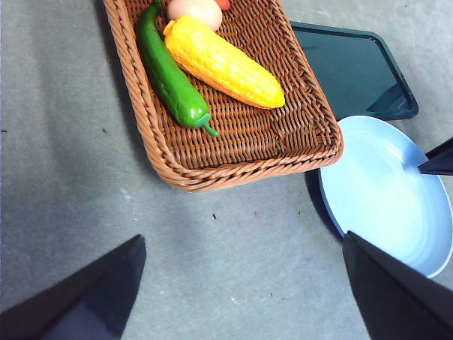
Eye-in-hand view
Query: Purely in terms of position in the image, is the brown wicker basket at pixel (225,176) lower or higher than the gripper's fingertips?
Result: higher
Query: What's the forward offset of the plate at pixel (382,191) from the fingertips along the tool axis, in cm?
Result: about 28 centimeters
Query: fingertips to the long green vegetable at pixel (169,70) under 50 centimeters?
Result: yes
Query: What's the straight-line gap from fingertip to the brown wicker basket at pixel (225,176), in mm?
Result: about 142 millimeters
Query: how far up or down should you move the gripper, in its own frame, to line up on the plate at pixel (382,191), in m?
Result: 0.11 meters down
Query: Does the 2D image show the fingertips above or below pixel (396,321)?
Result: above
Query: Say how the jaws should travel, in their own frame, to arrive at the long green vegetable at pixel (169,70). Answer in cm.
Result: 7 centimeters left, 4 centimeters up, 21 centimeters forward
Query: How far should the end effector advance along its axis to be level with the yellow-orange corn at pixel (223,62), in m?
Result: about 0.23 meters
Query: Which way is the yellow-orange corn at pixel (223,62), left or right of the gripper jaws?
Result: left
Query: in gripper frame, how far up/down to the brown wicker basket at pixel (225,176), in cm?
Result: 3 centimeters down
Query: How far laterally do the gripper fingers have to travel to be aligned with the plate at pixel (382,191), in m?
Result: 0.17 meters right
